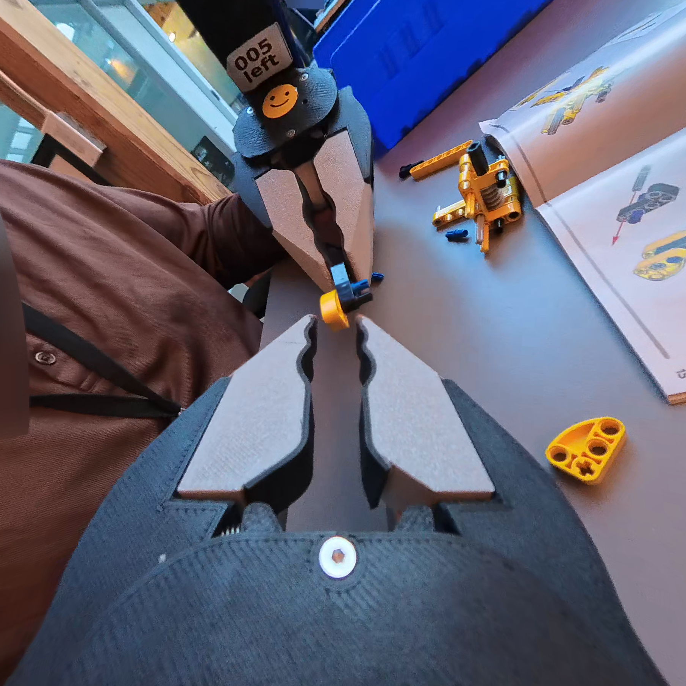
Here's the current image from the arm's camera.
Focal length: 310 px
Check whether pixel (x=233, y=393) lies at a greater depth than pixel (x=408, y=89).
no
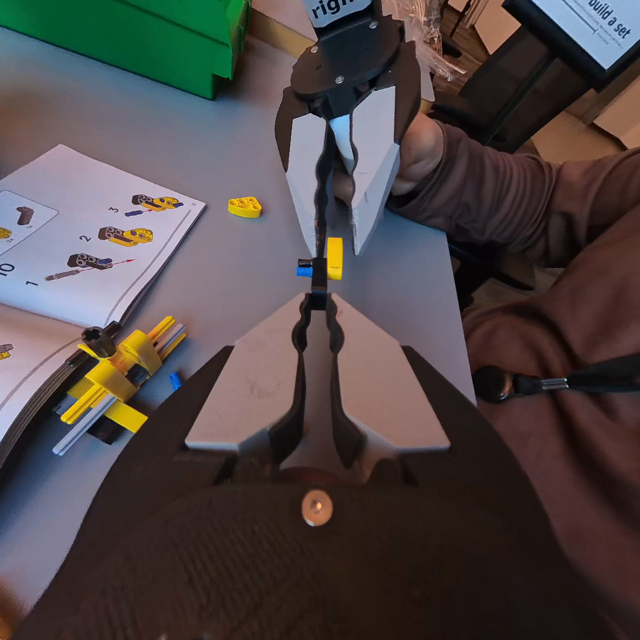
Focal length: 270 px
Check whether pixel (x=427, y=351) lies at a greater depth than pixel (x=311, y=177).
yes
